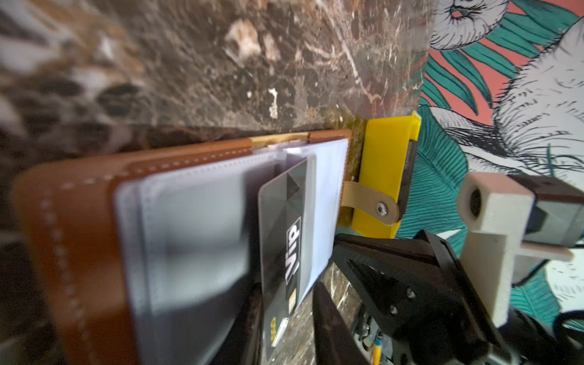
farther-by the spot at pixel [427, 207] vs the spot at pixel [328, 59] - 51.8 cm
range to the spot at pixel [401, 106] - 35.3 cm
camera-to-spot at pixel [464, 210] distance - 14.2 cm
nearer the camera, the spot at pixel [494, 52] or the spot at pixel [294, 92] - the spot at pixel [294, 92]
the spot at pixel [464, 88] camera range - 54.7 cm
